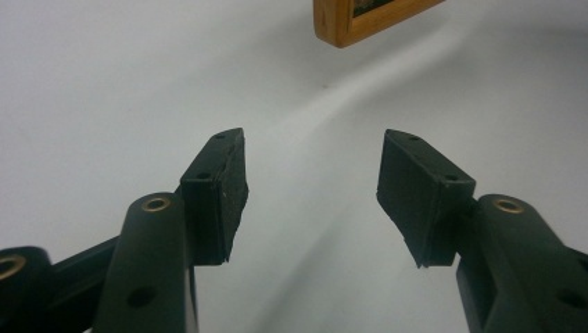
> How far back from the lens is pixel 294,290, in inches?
Close to 5.4 in.
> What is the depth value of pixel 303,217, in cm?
The camera is 16.1 cm from pixel 303,217.
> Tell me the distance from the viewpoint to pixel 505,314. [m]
About 0.053 m from the camera.
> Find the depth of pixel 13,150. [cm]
Its depth is about 17.3 cm.
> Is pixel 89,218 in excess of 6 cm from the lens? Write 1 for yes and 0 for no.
1
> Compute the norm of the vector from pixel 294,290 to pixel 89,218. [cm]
About 10.9 cm apart.
